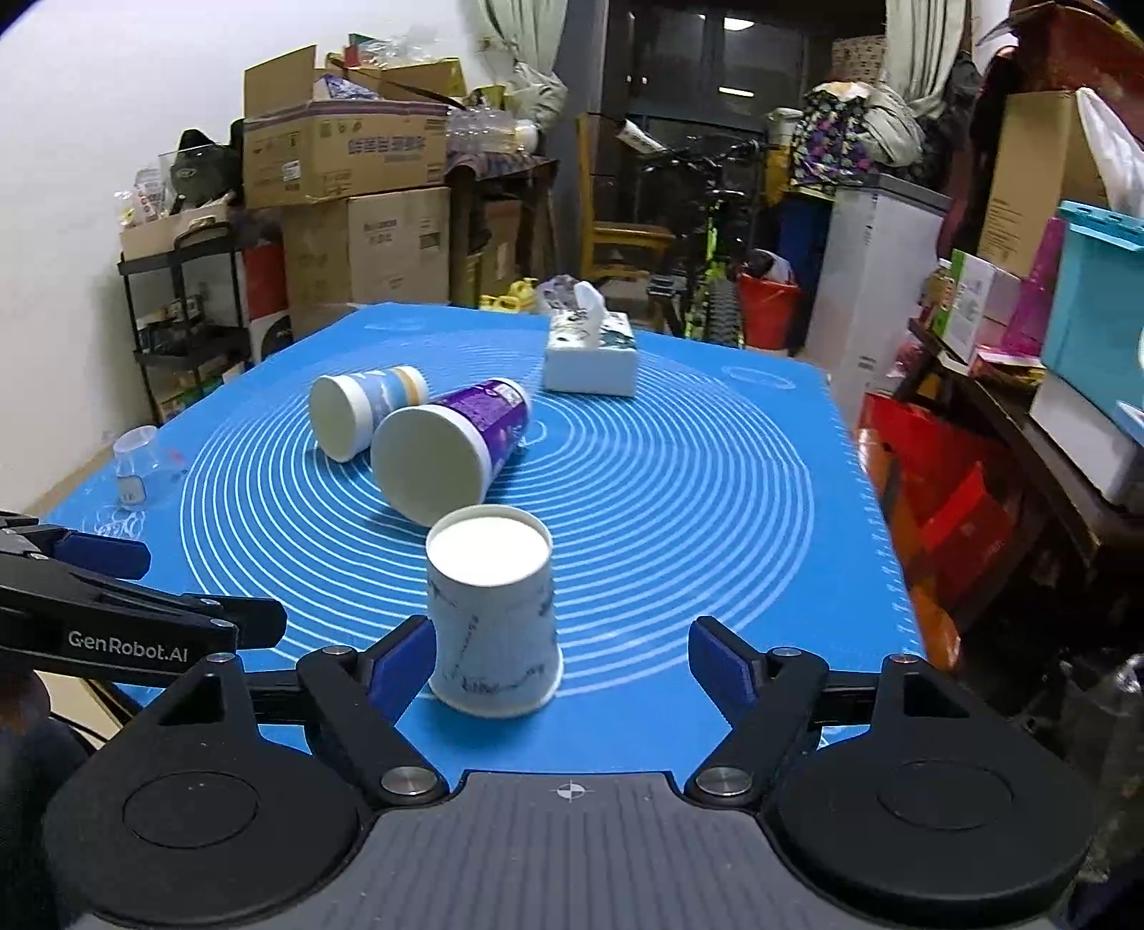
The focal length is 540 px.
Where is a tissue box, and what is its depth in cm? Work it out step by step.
Position in the image: (578, 363)
Opposite edges: (546, 348), (637, 355)
Apparent size = √((637 - 546)² + (355 - 348)²) = 91 px
Actual size ≈ 8.8 cm
Distance from the camera = focal length × actual size / apparent size = 540 × 8.8 / 91 = 52.2 cm
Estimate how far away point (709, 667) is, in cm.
11.9
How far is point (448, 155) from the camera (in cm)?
119.3
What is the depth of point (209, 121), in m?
0.920
